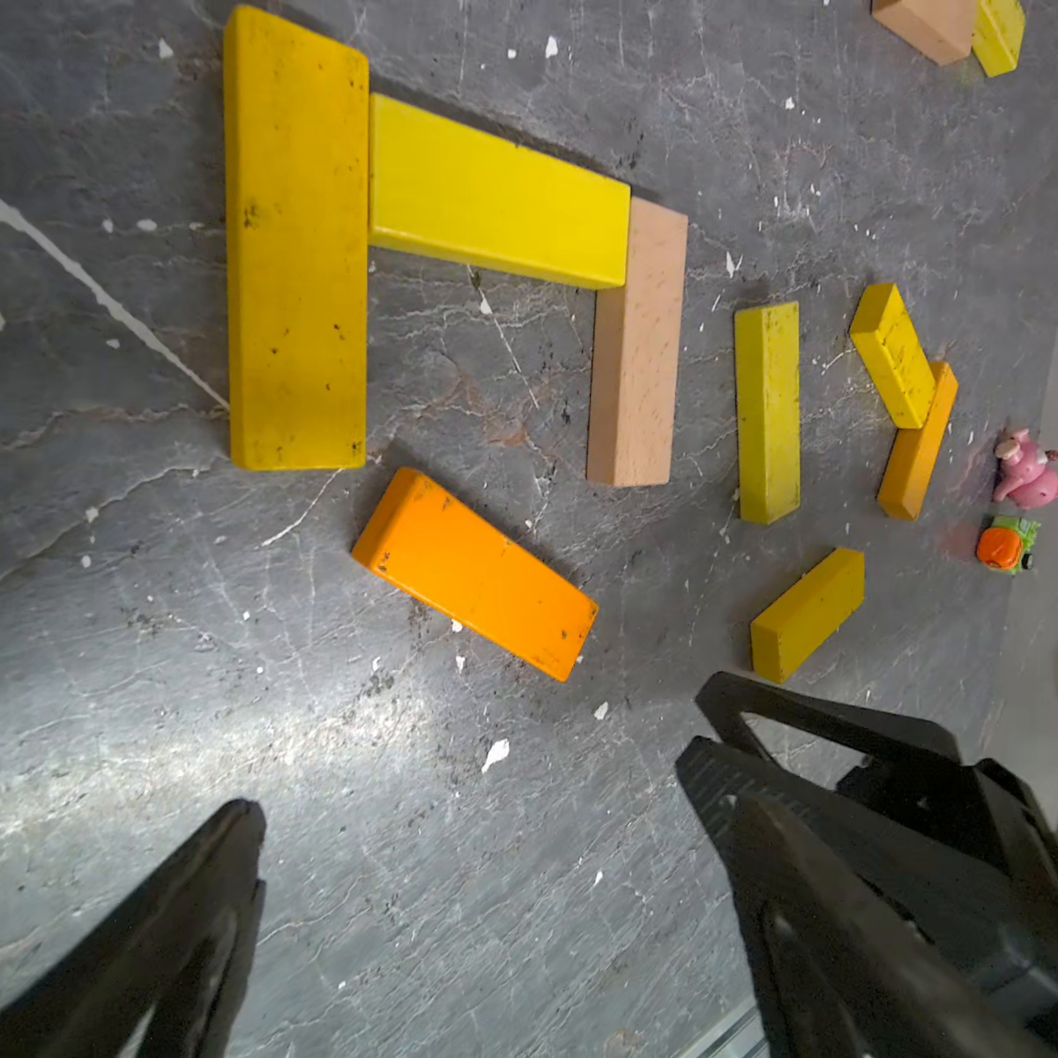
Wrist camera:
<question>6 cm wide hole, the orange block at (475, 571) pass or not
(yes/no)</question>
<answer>Yes.</answer>
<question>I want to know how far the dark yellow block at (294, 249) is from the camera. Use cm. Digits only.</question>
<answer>13.1</answer>
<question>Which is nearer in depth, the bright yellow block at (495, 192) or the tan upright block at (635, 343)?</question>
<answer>bright yellow block</answer>
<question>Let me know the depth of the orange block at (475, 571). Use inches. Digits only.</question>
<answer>6.9</answer>
